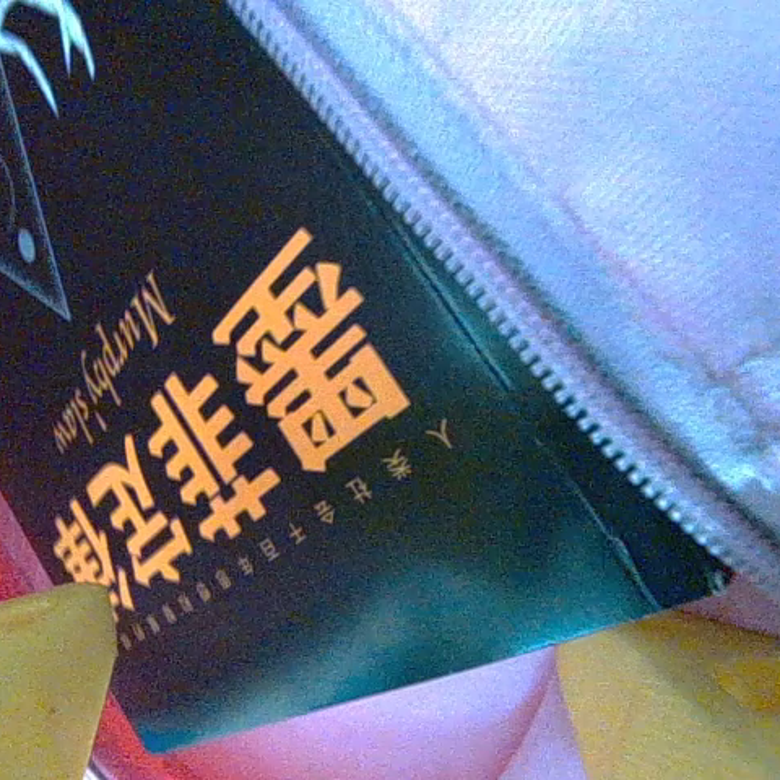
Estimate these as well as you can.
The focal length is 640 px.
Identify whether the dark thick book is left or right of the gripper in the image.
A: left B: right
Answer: A
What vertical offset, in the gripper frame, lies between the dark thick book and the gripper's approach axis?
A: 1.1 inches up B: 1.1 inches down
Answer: A
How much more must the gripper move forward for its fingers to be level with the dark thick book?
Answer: 0.5 inches.
